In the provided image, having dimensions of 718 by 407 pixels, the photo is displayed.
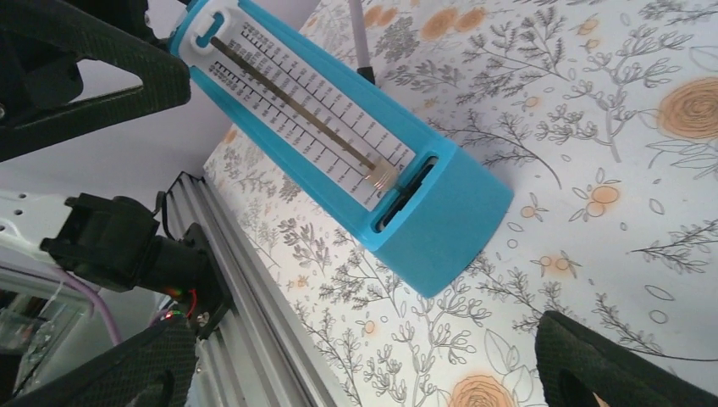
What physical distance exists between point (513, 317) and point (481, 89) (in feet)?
0.617

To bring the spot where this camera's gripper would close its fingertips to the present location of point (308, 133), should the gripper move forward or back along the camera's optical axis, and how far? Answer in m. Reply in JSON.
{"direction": "forward", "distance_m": 0.085}

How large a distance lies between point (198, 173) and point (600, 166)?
681 millimetres

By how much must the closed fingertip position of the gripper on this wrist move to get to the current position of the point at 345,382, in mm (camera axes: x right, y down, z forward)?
(-12, 92, 164)

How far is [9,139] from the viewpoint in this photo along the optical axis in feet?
0.426

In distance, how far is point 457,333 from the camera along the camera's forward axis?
0.224 metres

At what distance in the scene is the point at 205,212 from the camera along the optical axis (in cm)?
55.1

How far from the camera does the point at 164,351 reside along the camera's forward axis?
8.2 centimetres

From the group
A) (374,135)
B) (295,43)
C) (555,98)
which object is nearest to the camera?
(295,43)

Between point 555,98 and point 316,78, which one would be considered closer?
point 316,78

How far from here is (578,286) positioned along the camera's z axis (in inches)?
7.60

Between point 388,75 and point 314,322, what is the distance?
0.887 feet

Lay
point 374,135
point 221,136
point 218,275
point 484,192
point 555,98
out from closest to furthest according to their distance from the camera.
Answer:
point 374,135 < point 484,192 < point 555,98 < point 218,275 < point 221,136

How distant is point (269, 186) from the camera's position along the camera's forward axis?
0.460 m

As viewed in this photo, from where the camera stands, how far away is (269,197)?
0.447 metres

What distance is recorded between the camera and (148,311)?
20.01 inches

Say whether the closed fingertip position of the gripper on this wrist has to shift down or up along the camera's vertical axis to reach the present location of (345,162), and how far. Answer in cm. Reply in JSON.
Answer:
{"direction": "up", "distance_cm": 5.8}

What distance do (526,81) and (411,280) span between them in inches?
6.96

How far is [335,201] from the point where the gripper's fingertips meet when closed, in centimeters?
11.4

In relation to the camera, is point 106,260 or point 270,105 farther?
point 106,260

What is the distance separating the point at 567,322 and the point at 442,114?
0.261 meters

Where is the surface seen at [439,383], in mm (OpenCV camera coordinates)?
(47, 106, 217)

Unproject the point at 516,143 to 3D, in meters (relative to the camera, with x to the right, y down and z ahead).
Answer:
(0.111, -0.045, 0.258)

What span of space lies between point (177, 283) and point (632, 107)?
454 mm

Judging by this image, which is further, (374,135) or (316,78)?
(374,135)

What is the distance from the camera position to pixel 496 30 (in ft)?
1.061

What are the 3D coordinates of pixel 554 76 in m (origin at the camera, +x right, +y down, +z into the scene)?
(0.141, -0.094, 0.262)
